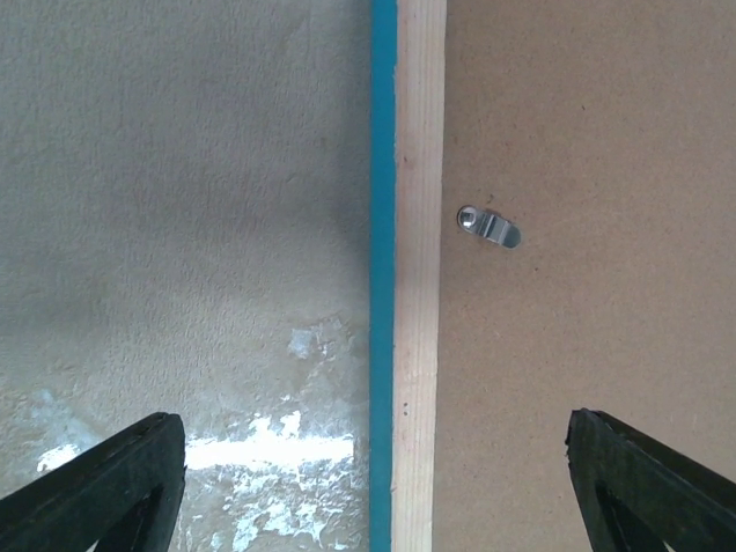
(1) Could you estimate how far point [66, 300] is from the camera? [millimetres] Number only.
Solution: 119
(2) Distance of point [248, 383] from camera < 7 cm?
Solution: nope
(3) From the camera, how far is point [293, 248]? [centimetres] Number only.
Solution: 13.7
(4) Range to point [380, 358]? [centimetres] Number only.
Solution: 14.5
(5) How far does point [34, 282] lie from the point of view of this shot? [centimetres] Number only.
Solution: 11.6
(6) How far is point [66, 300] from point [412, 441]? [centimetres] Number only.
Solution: 10.6
